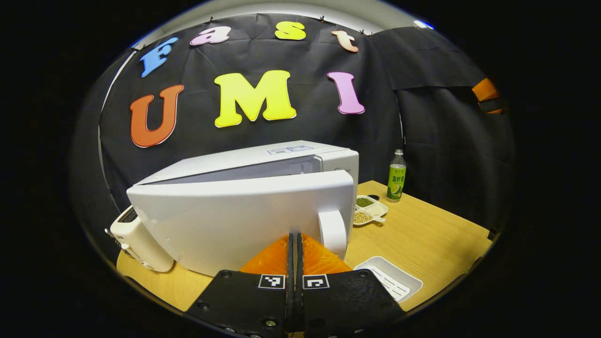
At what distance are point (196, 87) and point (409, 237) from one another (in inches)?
37.59

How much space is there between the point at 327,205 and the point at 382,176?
33.44 inches

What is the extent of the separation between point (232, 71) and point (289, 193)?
2.286 ft

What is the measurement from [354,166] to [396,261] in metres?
0.262

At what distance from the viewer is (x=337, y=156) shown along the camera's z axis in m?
0.219

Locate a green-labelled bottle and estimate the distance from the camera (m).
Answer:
(396, 176), 0.415 m

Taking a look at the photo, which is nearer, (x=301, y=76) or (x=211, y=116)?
(x=211, y=116)

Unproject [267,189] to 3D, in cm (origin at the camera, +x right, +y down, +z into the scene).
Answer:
(-2.7, 1.8, 12.2)

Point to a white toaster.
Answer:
[138, 241]

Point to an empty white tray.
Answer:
(392, 284)

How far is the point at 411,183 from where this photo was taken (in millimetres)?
787

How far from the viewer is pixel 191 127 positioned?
0.463m

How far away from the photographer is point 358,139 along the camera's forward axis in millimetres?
734

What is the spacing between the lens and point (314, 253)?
97 millimetres

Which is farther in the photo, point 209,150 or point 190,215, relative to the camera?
point 209,150

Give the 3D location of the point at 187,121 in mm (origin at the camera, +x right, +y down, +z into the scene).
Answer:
(-452, -227, 448)

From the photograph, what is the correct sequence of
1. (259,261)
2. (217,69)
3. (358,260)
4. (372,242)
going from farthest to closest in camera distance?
(217,69)
(372,242)
(358,260)
(259,261)

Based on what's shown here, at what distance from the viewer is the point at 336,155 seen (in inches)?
8.62

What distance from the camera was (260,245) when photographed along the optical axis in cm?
13.6

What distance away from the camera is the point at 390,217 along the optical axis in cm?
37.8

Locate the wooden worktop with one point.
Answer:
(422, 239)

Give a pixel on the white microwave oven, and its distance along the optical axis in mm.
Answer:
(263, 164), 211 mm
